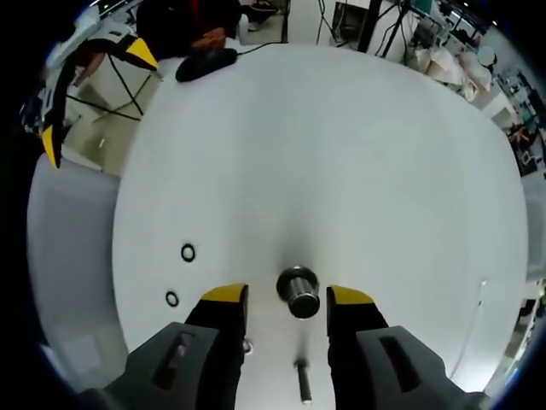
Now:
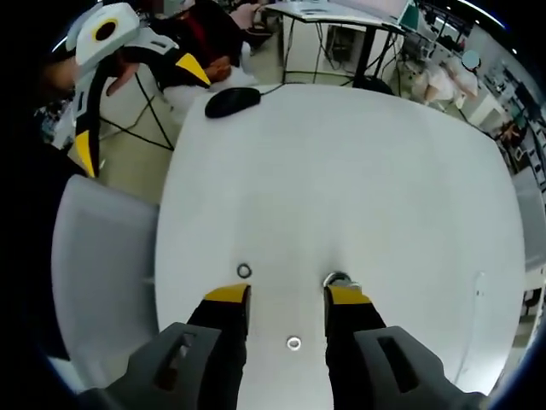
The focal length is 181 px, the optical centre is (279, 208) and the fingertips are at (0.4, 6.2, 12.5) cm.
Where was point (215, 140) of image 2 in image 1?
[185, 105]
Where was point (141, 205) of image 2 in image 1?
[103, 179]
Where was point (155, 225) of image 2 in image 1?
[115, 199]
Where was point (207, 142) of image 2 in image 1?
[176, 107]
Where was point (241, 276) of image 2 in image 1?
[185, 257]
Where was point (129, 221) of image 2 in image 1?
[92, 197]
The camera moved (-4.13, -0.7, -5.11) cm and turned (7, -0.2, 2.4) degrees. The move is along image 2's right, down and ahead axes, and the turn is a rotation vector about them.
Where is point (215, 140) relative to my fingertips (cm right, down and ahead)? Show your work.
Match in image 1: (185, 105)
Lens distortion: too large to triangulate
Estimated depth ≈ 27.5 cm
Right of the camera ≈ -10.7 cm
Down from the camera ≈ -11.4 cm
From the fingertips = (right, down, depth) - fingertips = (-10.7, -11.4, 27.5) - (0.4, 6.2, 12.5) = (-11.1, -17.6, 15.0) cm
Between the fingers? no
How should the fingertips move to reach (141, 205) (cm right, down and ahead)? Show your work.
Match in image 1: (103, 179)
Lens distortion: too large to triangulate
Estimated depth ≈ 22.5 cm
Right of the camera ≈ -21.8 cm
Down from the camera ≈ -0.5 cm
From the fingertips = (right, down, depth) - fingertips = (-21.8, -0.5, 22.5) - (0.4, 6.2, 12.5) = (-22.2, -6.7, 10.0) cm
Between the fingers? no
